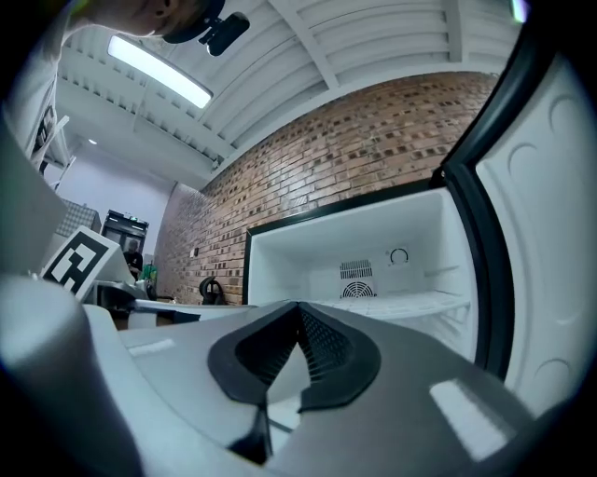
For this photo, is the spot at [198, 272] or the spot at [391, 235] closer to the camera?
the spot at [391, 235]

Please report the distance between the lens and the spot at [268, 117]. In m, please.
around 1.41 m

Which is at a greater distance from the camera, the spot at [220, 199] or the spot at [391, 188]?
the spot at [220, 199]

